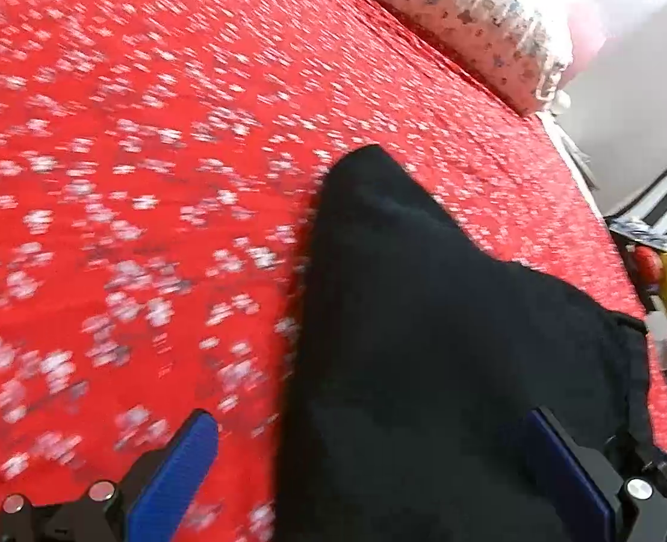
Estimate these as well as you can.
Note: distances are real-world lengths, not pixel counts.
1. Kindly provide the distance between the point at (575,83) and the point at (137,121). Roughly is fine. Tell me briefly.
Approximately 205 cm.
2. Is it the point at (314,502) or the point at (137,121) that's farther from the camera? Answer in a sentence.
The point at (137,121) is deeper.
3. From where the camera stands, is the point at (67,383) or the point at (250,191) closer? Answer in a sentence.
Pretty sure it's the point at (67,383).
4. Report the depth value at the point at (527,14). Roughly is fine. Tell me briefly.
73 cm, roughly.
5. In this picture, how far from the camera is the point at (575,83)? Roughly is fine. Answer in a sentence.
It's 144 cm away.
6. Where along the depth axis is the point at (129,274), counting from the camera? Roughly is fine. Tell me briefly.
14 cm or so.
